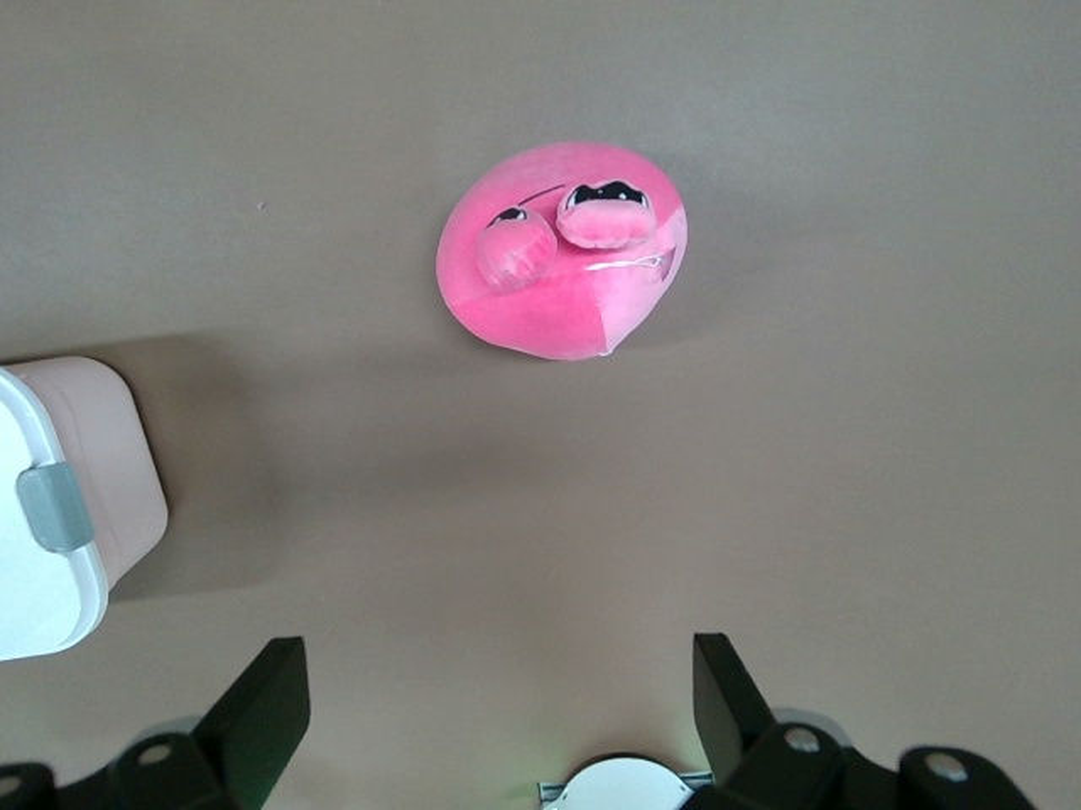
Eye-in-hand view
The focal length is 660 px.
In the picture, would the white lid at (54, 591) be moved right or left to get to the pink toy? right
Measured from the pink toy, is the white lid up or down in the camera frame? down
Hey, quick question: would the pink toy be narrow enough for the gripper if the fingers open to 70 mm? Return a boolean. false
